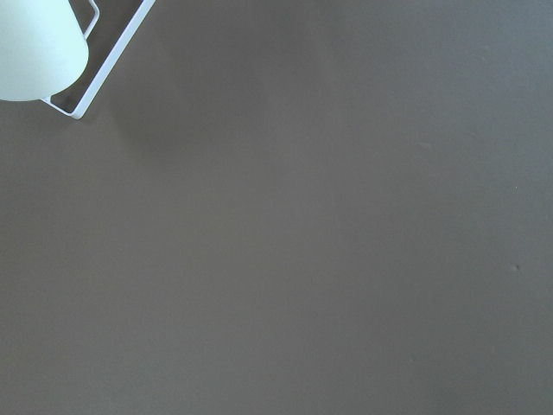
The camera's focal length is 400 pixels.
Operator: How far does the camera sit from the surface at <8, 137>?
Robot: 0.335 m
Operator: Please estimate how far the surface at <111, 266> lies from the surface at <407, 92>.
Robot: 0.293 m
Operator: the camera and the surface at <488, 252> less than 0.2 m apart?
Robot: no
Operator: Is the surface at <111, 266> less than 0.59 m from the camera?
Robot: yes
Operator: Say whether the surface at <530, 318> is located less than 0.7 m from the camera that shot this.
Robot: yes
